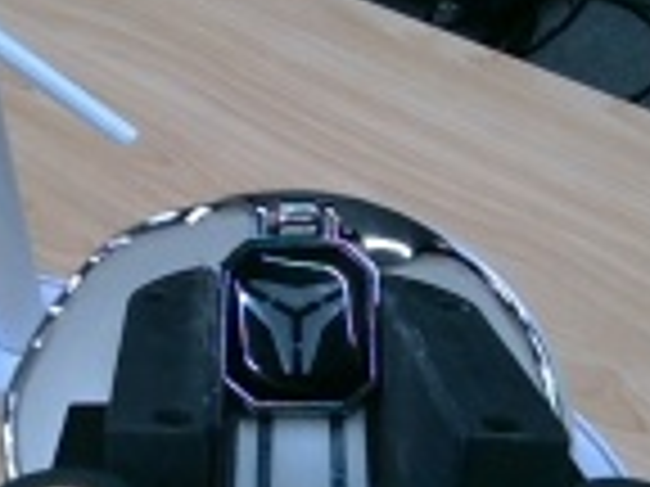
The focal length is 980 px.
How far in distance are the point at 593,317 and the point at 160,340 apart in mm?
311

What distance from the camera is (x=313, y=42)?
519 millimetres

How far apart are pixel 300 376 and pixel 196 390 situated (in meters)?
0.022

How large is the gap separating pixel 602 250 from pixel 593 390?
0.075 meters

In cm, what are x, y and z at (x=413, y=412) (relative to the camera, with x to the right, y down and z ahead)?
(0.8, 1.5, 8.7)

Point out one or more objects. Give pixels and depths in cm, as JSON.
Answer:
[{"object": "wristwatch", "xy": [304, 326], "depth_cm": 10.6}]

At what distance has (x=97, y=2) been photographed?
1.802ft

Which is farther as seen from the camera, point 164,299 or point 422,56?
point 422,56

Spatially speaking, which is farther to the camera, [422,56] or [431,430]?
[422,56]

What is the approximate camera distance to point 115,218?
1.356 feet

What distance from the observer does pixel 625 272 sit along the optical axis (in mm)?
397

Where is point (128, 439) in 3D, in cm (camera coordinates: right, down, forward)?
(-1.5, 1.5, 7.4)

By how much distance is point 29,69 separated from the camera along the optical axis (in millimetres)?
266

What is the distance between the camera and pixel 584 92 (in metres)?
0.492

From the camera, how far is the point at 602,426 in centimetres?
34.0

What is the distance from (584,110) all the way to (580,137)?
0.074ft

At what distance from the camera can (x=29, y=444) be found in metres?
0.225
